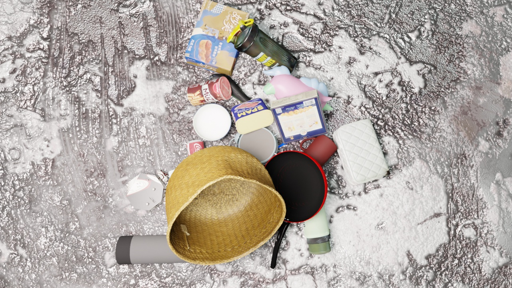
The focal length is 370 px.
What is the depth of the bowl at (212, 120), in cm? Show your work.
Edges: (192, 122), (231, 122)
Real size across the line of sight ≈ 12.2 cm
Size in the image = 231 - 192 = 39 px
Depth = focal length * real size / size in the image = 370 * 12.2 / 39 = 115.7 cm
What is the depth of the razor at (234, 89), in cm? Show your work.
Edges: (213, 74), (249, 100)
Real size across the line of sight ≈ 14.2 cm
Size in the image = sqrt((249 - 213)^2 + (100 - 74)^2) = 44 px
Depth = focal length * real size / size in the image = 370 * 14.2 / 44 = 119.4 cm
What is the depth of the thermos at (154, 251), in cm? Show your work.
Edges: (116, 262), (184, 260)
Real size across the line of sight ≈ 19.9 cm
Size in the image = sqrt((184 - 116)^2 + (262 - 260)^2) = 68 px
Depth = focal length * real size / size in the image = 370 * 19.9 / 68 = 108.3 cm
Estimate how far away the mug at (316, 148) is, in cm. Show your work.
Edges: (302, 140), (327, 160)
Real size across the line of sight ≈ 10.2 cm
Size in the image = sqrt((327 - 302)^2 + (160 - 140)^2) = 32 px
Depth = focal length * real size / size in the image = 370 * 10.2 / 32 = 117.9 cm
